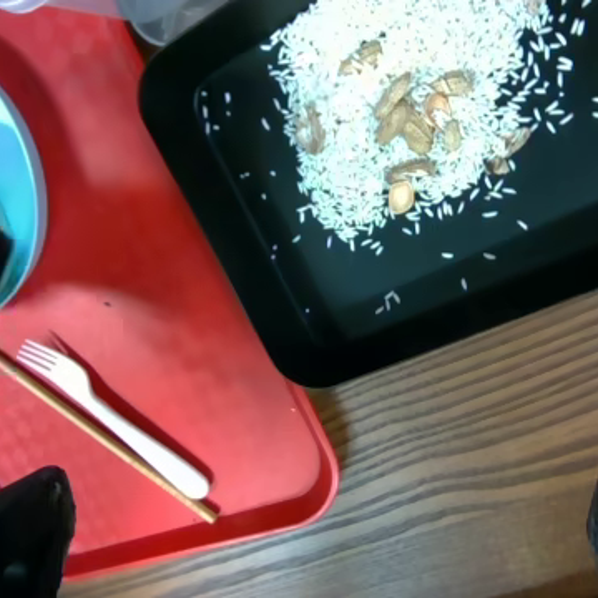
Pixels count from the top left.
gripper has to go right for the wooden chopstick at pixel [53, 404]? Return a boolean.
false
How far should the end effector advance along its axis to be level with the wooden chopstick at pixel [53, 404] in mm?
about 237 mm
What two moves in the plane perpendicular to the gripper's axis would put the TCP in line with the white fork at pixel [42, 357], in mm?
left by 200 mm, down by 120 mm
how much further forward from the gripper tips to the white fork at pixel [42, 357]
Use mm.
about 245 mm
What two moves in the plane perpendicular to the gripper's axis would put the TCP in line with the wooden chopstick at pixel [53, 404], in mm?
left by 195 mm, down by 153 mm
